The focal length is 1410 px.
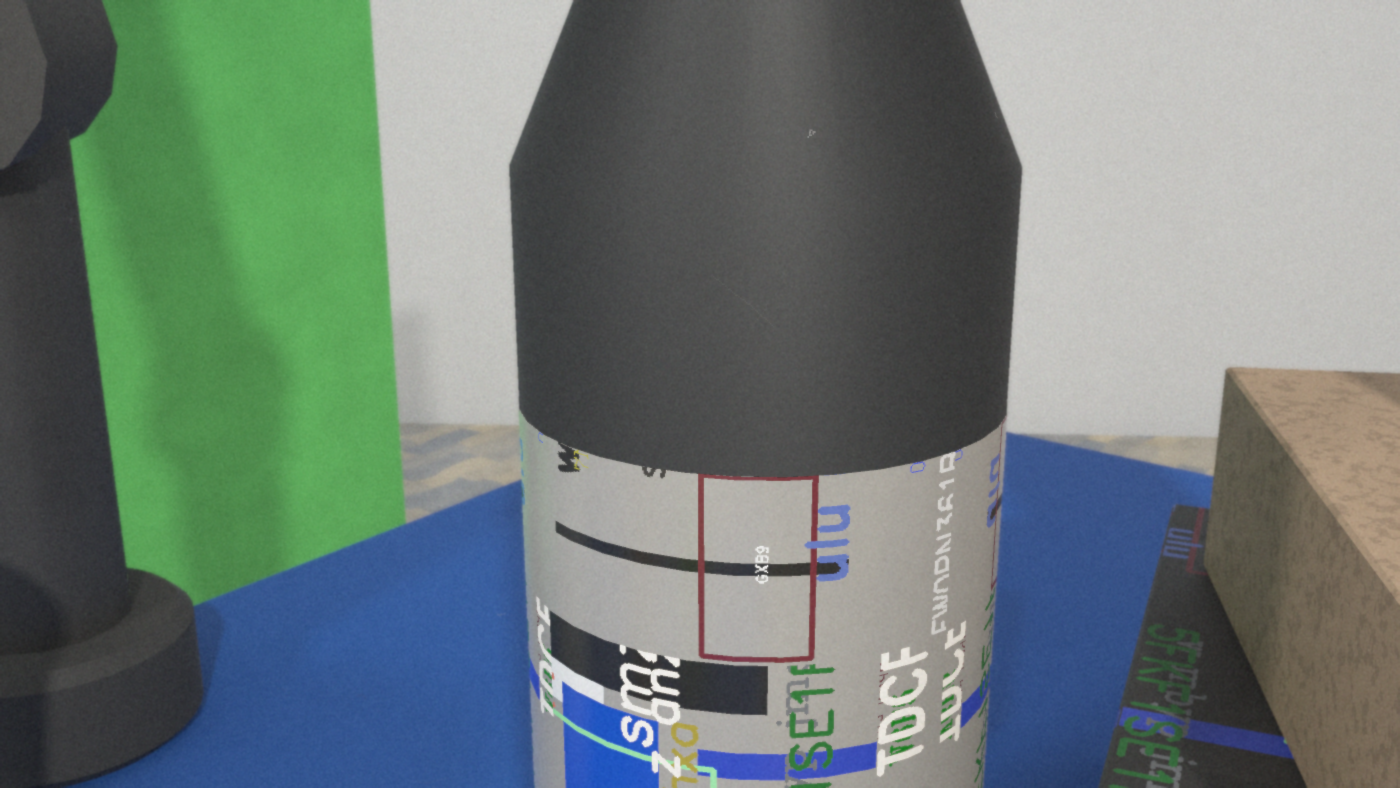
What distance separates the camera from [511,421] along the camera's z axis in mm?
2908

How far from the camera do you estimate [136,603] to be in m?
0.414

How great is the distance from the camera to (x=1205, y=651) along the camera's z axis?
0.294 m

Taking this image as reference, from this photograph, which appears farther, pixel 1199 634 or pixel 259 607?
pixel 259 607

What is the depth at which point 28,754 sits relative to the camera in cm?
37.4

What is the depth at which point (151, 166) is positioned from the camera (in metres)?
0.803

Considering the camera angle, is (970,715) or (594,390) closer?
(594,390)

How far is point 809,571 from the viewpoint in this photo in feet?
0.623

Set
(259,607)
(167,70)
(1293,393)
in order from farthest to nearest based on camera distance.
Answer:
1. (167,70)
2. (259,607)
3. (1293,393)

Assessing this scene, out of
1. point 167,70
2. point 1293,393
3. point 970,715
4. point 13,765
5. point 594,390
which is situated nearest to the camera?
point 594,390

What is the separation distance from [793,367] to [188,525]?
2.501 feet

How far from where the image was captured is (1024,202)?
271.2 cm

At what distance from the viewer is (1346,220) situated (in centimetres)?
268.5

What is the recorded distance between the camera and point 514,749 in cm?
40.2

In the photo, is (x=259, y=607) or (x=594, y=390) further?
(x=259, y=607)

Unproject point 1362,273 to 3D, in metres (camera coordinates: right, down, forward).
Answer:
(1.275, -0.232, 2.712)

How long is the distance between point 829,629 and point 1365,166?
2791mm

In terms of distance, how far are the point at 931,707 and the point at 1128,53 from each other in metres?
2.621

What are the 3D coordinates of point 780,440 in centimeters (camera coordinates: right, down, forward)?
(1.1, 0.6, 18.4)

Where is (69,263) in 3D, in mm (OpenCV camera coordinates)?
(-166, -34, 371)

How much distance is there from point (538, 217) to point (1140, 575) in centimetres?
38.1

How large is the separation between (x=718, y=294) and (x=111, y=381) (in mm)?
714

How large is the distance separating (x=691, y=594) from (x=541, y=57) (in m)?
2.601
